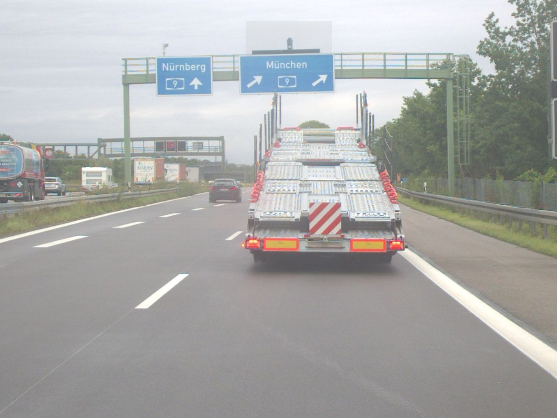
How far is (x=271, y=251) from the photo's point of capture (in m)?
21.8

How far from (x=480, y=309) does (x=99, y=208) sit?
38876 mm

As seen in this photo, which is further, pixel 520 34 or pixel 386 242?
pixel 520 34

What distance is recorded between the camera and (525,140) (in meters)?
75.3

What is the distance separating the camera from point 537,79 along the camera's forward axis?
2640 inches

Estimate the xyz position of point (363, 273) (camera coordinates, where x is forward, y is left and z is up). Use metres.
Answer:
(21.77, -1.29, -0.98)

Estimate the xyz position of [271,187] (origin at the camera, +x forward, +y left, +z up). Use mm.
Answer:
(24797, 121, 378)

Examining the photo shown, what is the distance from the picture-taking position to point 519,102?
67.1m

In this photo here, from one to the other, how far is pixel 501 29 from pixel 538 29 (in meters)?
1.78

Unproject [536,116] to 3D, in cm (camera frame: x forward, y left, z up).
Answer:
(6502, -1179, 419)

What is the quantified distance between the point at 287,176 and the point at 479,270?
470cm

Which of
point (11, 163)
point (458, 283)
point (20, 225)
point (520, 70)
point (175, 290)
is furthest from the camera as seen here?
point (11, 163)

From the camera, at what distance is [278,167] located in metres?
28.1

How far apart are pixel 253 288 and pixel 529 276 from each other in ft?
18.0

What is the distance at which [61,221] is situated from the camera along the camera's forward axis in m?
44.2

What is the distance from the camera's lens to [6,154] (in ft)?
251

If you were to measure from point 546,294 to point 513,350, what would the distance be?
21.6ft

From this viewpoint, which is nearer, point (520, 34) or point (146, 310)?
point (146, 310)

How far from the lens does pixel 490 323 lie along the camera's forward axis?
1530 centimetres

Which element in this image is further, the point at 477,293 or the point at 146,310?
the point at 477,293

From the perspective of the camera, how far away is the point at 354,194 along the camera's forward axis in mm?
25226

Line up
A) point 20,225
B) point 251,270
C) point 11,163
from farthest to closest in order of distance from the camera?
point 11,163, point 20,225, point 251,270

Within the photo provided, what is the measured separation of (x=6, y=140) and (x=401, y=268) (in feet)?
187
